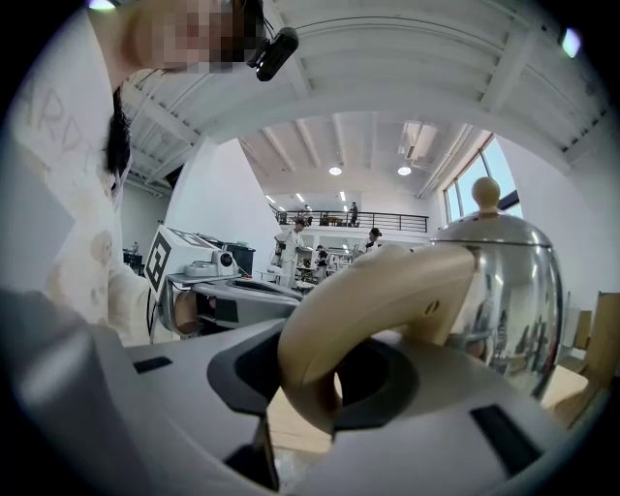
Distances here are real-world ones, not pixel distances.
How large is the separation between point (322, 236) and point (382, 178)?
364.0 cm

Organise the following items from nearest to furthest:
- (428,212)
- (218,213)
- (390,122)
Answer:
(218,213)
(390,122)
(428,212)

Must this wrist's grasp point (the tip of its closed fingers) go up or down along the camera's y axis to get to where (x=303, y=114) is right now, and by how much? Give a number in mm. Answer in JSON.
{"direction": "up", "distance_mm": 1445}

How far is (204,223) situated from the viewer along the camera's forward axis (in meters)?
2.17

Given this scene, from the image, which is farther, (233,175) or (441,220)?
(441,220)

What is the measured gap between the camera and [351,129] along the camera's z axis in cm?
401.5

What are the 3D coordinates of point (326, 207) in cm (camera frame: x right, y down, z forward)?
(64.1, -176.7, 648.0)

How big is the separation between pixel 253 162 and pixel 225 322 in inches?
277.06

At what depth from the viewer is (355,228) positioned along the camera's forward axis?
19.850 feet

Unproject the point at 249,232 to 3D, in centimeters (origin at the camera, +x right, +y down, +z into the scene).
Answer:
(-155.9, -36.5, 343.2)

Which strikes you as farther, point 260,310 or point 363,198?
point 363,198

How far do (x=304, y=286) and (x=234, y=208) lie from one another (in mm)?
2204

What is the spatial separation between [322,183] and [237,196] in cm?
402.1

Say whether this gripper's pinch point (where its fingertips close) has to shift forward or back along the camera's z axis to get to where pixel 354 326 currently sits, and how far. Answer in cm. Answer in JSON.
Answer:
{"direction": "back", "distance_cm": 4.3}

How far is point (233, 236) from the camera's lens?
9.581ft

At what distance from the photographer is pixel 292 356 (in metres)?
0.07

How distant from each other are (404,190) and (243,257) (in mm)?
6424

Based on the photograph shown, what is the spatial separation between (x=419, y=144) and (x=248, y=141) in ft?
19.98

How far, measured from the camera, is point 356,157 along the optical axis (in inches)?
202.70

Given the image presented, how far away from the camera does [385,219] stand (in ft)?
18.84

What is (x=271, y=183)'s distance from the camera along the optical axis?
21.361 feet

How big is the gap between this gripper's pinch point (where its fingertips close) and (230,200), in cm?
330.2

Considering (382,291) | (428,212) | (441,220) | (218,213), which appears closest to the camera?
(382,291)

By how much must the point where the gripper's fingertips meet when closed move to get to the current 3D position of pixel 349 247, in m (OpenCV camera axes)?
(1.531, -0.023, 5.911)

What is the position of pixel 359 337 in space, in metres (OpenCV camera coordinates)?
(0.024, 0.047, 0.066)

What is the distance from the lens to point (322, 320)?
0.217 ft

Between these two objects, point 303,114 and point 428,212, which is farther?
point 428,212
